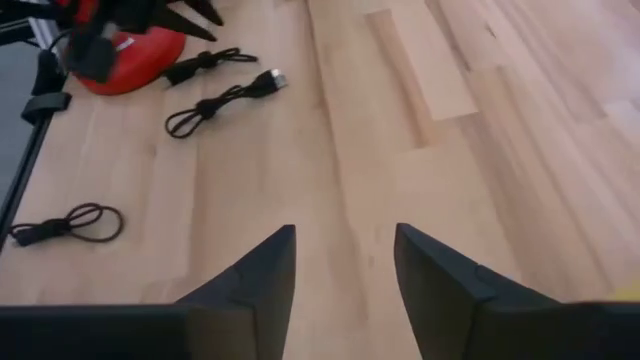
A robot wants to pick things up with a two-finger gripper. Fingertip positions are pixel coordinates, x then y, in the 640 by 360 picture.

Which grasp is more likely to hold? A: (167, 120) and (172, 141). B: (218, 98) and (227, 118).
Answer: B

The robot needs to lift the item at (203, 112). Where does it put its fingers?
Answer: [[236, 82], [241, 118]]

